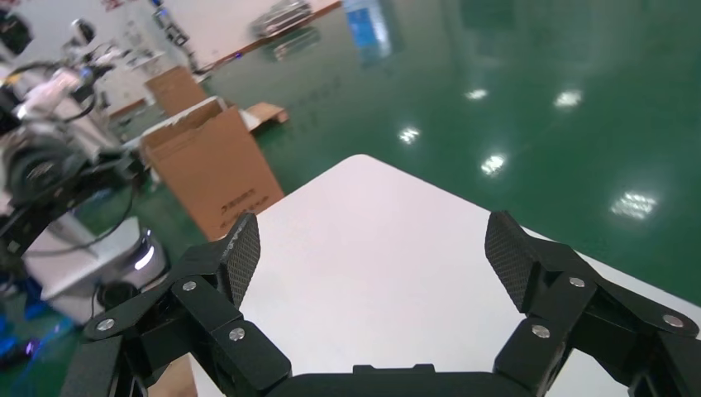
farther object (point 360,165 | point 105,290):
point 105,290
3D dist point 312,370 to point 105,290 (centimeters):
205
point 457,284 camera distance (centimeters):
57
point 420,300–point 273,293 distance (centimeters):
30
distance camera to point 402,258 (centimeters):
66
greater camera distance (point 273,293, point 420,300):
point 273,293
point 312,370 camera range (centimeters):
56
